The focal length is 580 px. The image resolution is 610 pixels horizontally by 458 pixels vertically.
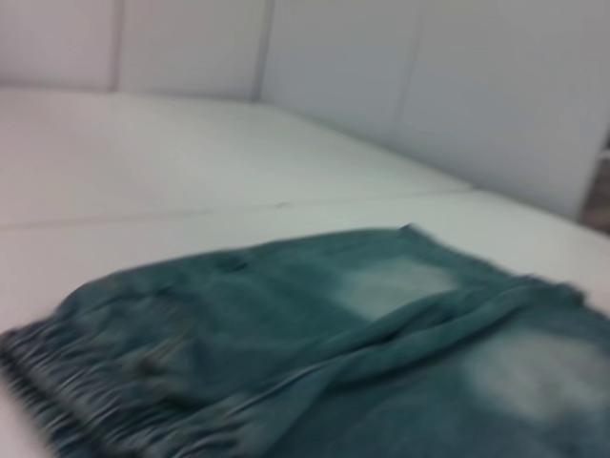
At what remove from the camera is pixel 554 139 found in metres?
0.992

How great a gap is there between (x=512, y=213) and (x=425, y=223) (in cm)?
23.6

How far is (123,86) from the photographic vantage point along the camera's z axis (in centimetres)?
115.0

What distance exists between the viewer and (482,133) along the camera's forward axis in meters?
1.075

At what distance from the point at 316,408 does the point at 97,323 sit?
151 mm

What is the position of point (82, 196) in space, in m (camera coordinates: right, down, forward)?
(-0.222, -0.037, 0.601)

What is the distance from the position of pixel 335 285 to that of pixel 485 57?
713 mm

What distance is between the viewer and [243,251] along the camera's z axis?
535 millimetres

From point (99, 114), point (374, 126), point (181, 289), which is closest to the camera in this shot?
point (181, 289)

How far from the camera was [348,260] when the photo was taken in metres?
0.579

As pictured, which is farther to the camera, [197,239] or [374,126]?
[374,126]

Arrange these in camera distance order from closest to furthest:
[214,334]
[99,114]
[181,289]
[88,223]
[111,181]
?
[214,334]
[181,289]
[88,223]
[111,181]
[99,114]

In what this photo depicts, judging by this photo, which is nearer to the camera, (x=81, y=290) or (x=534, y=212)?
(x=81, y=290)

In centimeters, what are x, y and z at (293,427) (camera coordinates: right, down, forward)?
(-0.3, 10.9, 32.4)

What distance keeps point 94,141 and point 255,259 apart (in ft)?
1.267

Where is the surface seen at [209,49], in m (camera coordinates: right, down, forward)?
(-0.194, -0.398, 1.269)

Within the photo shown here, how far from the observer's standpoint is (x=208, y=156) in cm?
85.3

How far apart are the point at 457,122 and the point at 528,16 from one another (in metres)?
0.212

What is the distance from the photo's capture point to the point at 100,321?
0.380 metres

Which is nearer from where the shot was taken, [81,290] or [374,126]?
[81,290]

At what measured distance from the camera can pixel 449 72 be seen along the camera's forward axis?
1104mm

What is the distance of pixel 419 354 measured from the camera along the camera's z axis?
423mm

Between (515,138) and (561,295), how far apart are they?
0.524 m
